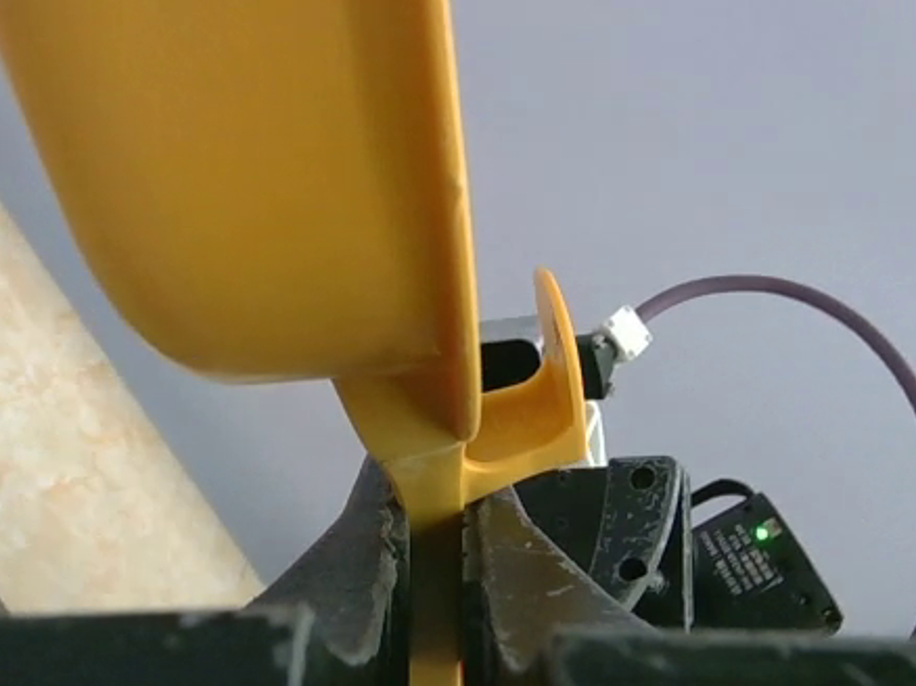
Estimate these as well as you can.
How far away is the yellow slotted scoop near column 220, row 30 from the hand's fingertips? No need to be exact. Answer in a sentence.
Measured at the fingertips, my distance to the yellow slotted scoop near column 220, row 30 is 0.09 meters.
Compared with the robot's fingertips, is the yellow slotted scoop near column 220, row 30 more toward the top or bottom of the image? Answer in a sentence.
The yellow slotted scoop near column 220, row 30 is nearer the top of the image than the robot's fingertips.
